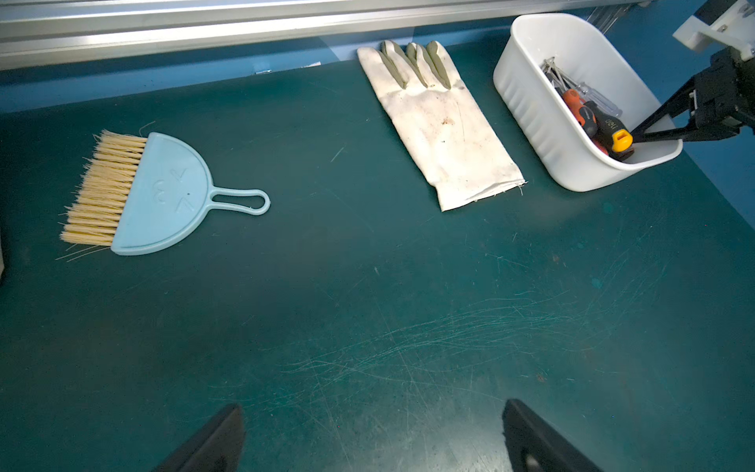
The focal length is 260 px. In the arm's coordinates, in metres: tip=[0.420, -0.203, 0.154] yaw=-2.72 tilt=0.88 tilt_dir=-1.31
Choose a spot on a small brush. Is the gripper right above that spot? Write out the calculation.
Small brush: pixel (155, 192)
Where the gripper would land: (343, 377)
Error right in the picture ≈ -0.175 m
Error up in the picture ≈ 0.143 m
Picture right, in the arm's axes = (cos(yaw), sin(yaw)) = (cos(-2.72), sin(-2.72)) = (-0.912, -0.409)
Picture up, in the arm's axes = (-sin(yaw), cos(yaw)) = (0.409, -0.912)
Move = error right × picture right + error up × picture up = -0.175 × (-0.912, -0.409) + 0.143 × (0.409, -0.912) = (0.218, -0.059) m
Goal = tip + move = (0.420, -0.203) + (0.218, -0.059) = (0.638, -0.262) m
Length of the move = √(0.218² + (-0.059)²) = 0.226 m
Lined up (within 0.02 m)? 0.226 ≥ 0.02, so no
